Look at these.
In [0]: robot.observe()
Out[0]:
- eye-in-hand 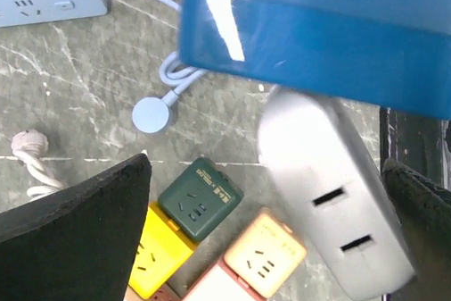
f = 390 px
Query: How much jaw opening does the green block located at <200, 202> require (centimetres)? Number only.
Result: 6.1
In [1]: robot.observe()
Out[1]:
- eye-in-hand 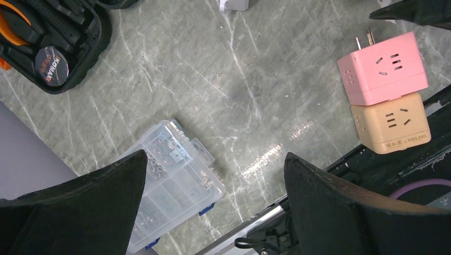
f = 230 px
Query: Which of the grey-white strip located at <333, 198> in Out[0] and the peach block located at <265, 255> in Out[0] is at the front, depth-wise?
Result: grey-white strip
